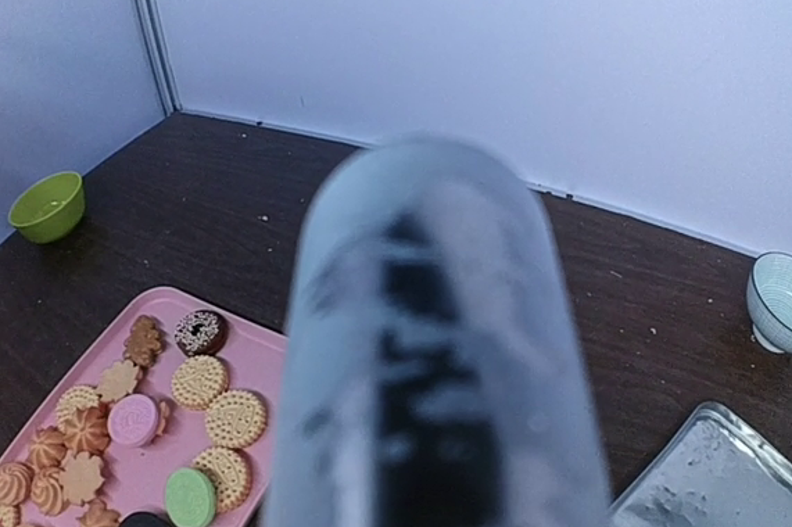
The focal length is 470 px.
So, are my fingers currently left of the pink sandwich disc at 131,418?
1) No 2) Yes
1) No
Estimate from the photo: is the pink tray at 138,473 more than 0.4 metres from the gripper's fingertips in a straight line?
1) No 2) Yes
1) No
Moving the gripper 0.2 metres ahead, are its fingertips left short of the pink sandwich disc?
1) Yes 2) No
2) No
